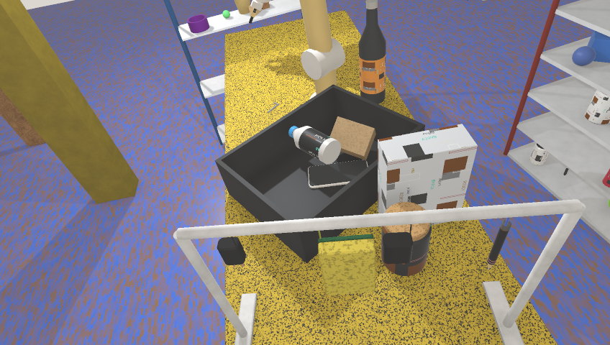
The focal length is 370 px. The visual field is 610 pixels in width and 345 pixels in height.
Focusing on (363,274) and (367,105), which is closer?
(363,274)

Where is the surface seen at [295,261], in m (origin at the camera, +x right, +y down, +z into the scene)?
(-0.021, 0.190, 0.788)

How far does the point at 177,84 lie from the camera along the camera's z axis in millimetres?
2694

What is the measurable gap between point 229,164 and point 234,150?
0.123 ft

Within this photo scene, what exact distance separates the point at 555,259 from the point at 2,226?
253.5 centimetres

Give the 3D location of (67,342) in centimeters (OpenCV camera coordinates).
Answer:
(-89.8, 64.5, 139.8)

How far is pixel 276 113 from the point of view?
1181 millimetres

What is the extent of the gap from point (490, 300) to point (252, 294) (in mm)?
445

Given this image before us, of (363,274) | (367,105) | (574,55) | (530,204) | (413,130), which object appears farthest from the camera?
(574,55)

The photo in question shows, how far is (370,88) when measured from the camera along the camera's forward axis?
3.607 feet

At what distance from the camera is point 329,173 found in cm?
94.2

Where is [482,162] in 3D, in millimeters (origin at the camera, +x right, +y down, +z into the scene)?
(841, -46, 1749)

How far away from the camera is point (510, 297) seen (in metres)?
0.672

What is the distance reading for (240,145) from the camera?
2.948 ft

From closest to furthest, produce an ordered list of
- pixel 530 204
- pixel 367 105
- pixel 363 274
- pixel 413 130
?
pixel 530 204, pixel 363 274, pixel 413 130, pixel 367 105

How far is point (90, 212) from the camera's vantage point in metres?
1.878

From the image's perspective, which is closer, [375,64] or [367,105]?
[367,105]

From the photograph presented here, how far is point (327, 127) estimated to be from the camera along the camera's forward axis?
42.86 inches

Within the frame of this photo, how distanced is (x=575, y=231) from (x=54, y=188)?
2.525 m

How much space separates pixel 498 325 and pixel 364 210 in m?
0.340

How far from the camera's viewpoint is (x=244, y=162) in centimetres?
92.8

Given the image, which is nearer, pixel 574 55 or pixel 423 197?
pixel 423 197

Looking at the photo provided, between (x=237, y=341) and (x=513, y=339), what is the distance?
0.472m
